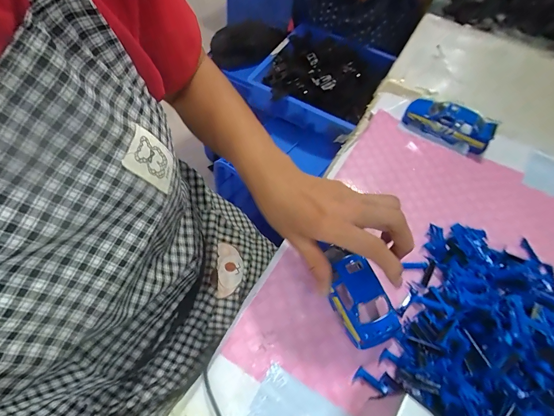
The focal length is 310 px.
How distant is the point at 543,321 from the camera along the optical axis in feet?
1.000

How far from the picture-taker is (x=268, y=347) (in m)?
0.291

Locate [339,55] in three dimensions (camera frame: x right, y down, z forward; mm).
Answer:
(184, -452, 926)

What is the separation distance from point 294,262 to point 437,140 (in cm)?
30.7

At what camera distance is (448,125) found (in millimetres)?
479

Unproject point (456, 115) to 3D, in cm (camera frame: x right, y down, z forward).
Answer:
(27.0, -13.9, 46.9)

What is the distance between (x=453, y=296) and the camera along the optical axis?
1.073 feet

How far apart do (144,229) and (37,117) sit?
10.5cm

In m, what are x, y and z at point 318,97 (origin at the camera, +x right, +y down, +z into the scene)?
(0.107, -0.286, 0.806)

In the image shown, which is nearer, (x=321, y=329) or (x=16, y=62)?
(x=16, y=62)

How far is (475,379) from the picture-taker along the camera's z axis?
276mm

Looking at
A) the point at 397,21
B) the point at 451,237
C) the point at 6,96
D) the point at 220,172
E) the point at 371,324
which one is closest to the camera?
the point at 6,96

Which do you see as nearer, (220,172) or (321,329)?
(321,329)

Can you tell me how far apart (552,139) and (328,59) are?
0.580 metres

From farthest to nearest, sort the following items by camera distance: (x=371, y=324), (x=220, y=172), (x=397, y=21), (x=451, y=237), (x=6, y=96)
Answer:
(x=397, y=21) → (x=220, y=172) → (x=451, y=237) → (x=371, y=324) → (x=6, y=96)

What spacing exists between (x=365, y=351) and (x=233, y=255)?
0.880ft

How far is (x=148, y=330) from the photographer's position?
36.2cm

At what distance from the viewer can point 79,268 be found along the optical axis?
0.719 ft

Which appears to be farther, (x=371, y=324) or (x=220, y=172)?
(x=220, y=172)

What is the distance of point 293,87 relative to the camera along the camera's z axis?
83.5 centimetres

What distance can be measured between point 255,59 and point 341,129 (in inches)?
43.03

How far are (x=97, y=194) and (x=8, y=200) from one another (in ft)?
0.151

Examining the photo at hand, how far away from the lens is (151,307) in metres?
0.355
